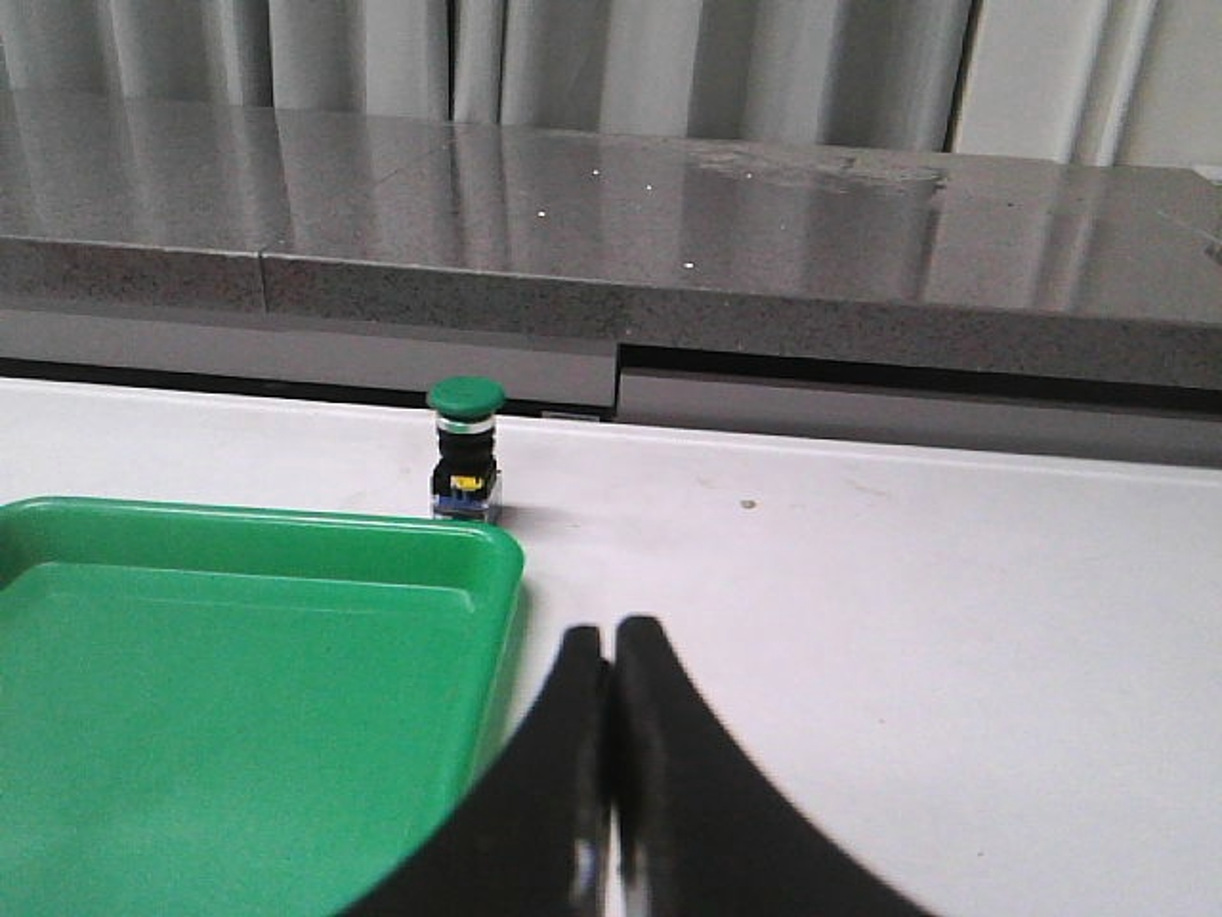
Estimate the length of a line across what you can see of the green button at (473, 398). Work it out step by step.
Actual size ≈ 3.7 cm
Opposite edges: (428, 398), (505, 398)
Size in the image = 505 - 428 = 77 px
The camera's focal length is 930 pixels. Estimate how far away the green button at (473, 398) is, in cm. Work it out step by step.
Distance from the camera = focal length * actual size / size in the image = 930 * 3.7 / 77 = 44.7 cm
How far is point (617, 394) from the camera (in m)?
0.61
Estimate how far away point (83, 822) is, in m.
0.32
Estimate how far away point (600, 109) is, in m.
1.16
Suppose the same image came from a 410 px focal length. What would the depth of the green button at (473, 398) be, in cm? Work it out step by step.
Distance from the camera = focal length * actual size / size in the image = 410 * 3.7 / 77 = 19.7 cm
